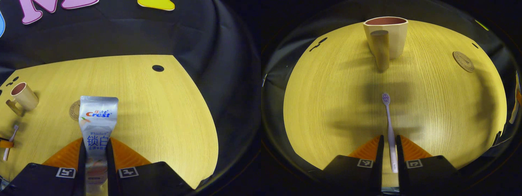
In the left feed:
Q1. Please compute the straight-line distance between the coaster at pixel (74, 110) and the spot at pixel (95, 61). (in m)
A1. 0.351m.

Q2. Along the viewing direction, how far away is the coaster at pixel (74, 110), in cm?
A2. 33.3cm.

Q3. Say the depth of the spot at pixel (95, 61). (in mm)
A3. 555mm.

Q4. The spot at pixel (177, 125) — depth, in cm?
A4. 31.8cm.

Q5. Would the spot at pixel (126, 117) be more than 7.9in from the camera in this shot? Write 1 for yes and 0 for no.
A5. 1

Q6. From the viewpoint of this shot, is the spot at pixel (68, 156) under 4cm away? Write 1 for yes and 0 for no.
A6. 0

